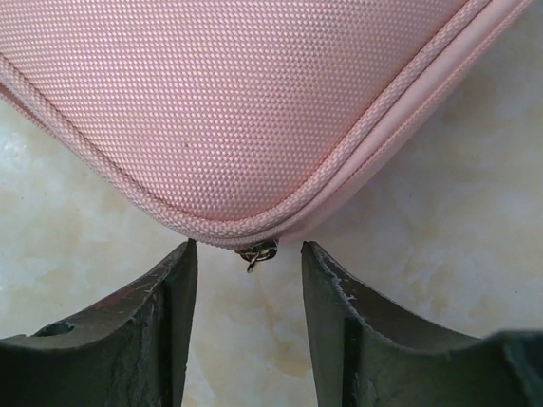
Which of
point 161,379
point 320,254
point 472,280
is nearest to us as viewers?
point 161,379

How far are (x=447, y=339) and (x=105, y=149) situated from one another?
0.323 ft

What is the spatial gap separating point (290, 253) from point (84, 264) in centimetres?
11.2

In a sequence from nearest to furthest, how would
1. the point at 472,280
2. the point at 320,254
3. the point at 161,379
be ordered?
the point at 161,379
the point at 320,254
the point at 472,280

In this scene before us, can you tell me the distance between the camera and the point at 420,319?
8.7 centimetres

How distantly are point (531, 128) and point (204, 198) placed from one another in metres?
0.170

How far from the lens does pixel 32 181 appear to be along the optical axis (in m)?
0.227

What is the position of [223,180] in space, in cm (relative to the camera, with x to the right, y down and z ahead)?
(-1.3, -0.6, 11.0)

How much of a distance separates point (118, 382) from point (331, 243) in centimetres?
14.9

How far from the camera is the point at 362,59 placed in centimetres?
11.1

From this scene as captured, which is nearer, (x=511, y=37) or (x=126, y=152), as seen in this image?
(x=126, y=152)

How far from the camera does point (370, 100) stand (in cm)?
11.4

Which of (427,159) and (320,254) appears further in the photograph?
(427,159)

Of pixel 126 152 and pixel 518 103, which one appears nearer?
pixel 126 152

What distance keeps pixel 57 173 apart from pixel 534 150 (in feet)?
0.811

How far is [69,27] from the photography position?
11.8 cm

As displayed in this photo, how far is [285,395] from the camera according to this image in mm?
201

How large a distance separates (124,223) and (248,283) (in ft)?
0.243

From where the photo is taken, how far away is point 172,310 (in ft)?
0.349

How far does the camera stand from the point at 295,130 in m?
0.111

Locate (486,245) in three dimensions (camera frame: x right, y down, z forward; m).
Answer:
(0.101, 0.020, 0.196)

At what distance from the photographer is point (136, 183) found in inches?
4.49

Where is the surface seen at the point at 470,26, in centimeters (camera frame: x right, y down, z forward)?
(5.5, -4.9, 11.5)
